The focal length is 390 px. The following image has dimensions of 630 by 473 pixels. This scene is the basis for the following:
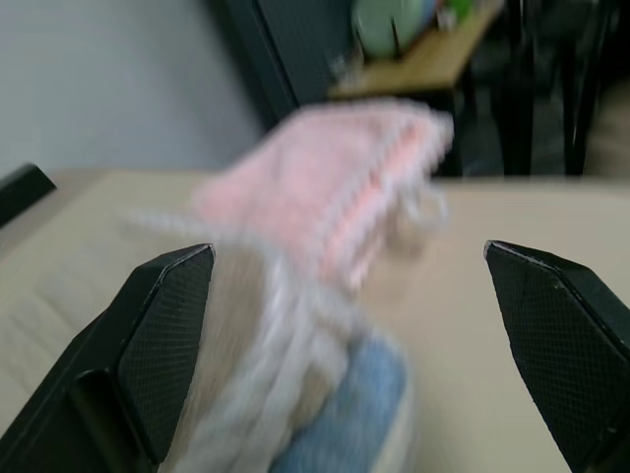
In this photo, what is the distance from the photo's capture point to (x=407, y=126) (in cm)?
23.3

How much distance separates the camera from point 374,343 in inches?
4.82

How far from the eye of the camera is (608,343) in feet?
0.20

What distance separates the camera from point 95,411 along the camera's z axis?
57mm

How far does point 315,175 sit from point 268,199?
30 millimetres

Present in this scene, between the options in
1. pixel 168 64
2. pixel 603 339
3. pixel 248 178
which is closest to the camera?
pixel 603 339

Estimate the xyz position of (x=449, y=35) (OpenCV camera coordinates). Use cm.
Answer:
(32.0, -46.6, 89.9)

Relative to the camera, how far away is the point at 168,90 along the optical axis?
802 mm

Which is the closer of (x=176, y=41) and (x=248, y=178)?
(x=248, y=178)

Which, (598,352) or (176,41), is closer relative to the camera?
(598,352)

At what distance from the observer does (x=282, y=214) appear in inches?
8.24

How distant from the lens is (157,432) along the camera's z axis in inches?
2.67

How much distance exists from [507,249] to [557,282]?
22mm

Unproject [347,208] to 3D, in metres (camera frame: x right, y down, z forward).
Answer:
(0.018, -0.014, 0.193)

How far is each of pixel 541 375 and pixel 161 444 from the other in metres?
0.07

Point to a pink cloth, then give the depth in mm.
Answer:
(336, 197), 200 mm

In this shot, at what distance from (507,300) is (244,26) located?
0.79 meters

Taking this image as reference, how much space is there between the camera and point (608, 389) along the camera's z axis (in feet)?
0.20
